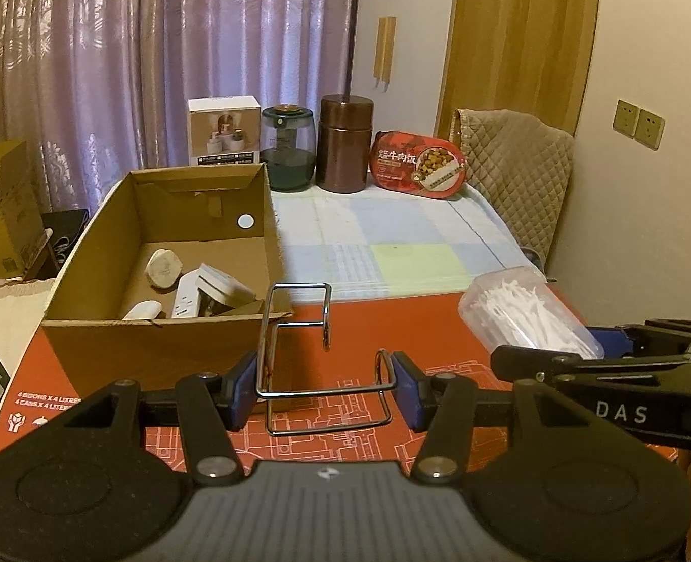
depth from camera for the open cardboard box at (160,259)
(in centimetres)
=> Maybe 46.4 cm.
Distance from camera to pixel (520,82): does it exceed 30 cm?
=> Yes
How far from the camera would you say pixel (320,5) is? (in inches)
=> About 50.4 in from the camera.
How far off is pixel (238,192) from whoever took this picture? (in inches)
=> Pixel (238,192) sits about 21.6 in away.
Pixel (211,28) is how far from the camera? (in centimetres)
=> 122.4 cm from the camera.
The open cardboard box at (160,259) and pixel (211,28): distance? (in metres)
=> It's about 1.292 m.
